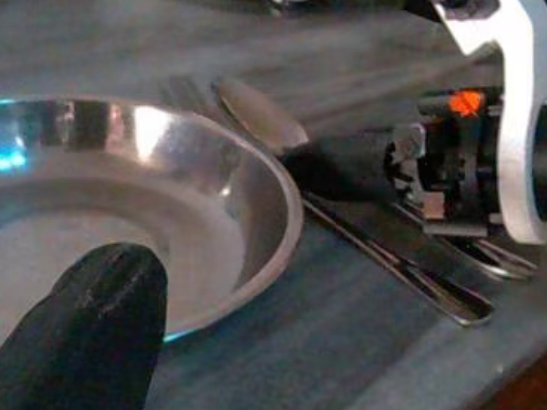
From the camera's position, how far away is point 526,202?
0.675 ft

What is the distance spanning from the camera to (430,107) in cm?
22.6

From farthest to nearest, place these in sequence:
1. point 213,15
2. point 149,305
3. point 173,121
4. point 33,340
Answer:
point 213,15
point 173,121
point 149,305
point 33,340

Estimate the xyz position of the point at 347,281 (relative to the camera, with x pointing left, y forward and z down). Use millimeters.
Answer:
(-28, 229, 30)

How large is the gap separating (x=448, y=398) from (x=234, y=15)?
1.331 feet

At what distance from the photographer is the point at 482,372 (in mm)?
198

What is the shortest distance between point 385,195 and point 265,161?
0.164ft

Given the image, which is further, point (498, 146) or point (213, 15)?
point (213, 15)

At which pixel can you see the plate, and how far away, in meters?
(14, 220), 0.231 meters

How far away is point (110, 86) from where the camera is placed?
0.360 metres

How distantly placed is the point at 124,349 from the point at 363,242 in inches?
6.97

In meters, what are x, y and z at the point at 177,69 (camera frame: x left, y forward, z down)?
(0.061, 0.397, -0.086)

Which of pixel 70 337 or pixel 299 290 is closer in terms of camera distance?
pixel 70 337

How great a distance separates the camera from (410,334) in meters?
0.209

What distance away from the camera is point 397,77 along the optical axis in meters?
0.444

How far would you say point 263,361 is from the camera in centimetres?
19.0

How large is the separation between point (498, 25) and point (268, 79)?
21.6cm

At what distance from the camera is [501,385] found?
7.84 inches
